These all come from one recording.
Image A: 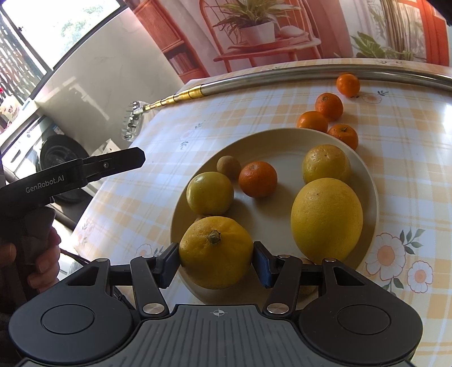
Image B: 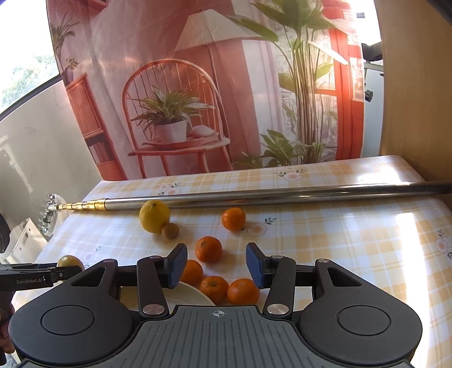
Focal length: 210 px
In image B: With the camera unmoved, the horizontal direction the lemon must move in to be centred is right.
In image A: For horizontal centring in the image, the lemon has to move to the left.
